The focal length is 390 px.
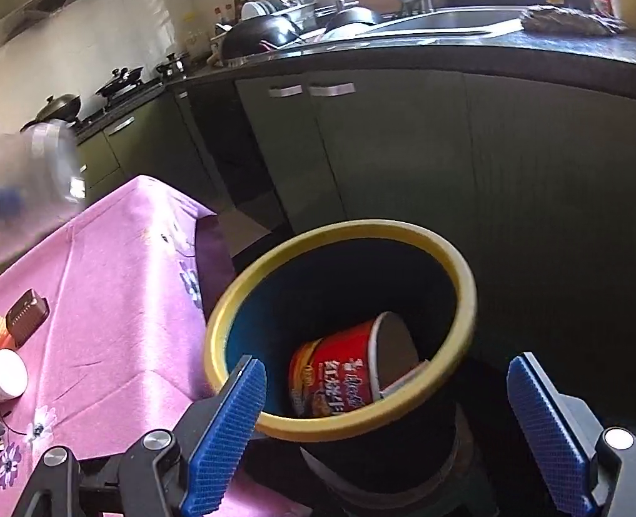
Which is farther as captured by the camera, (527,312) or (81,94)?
(81,94)

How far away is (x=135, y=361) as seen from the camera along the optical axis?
28.0cm

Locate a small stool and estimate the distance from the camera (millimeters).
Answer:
[423, 516], 478 millimeters

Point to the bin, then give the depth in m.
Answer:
(342, 422), 0.233 m

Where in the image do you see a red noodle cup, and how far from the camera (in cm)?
[342, 372], 36.4 cm

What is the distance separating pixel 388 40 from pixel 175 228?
454 mm

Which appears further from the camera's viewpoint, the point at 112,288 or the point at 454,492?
the point at 454,492

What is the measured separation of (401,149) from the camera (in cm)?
65.7

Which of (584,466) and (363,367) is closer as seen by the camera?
(584,466)

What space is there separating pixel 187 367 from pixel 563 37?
1.878ft

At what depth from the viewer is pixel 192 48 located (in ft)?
6.964

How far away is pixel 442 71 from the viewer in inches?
18.90

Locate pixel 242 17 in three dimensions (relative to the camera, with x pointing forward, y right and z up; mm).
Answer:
(1554, -405, 1131)

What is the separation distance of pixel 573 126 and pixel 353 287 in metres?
0.324

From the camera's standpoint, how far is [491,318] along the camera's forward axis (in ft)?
2.357

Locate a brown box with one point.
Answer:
(27, 313)

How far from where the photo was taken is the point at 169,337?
33.2 centimetres

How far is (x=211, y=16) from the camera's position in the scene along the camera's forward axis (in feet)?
6.401

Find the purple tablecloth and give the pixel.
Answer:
(123, 290)

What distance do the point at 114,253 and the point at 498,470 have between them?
85.8cm

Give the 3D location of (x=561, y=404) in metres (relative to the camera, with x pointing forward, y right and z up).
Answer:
(0.076, 0.059, -0.036)

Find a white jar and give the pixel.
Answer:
(4, 375)

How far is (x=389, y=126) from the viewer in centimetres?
64.8
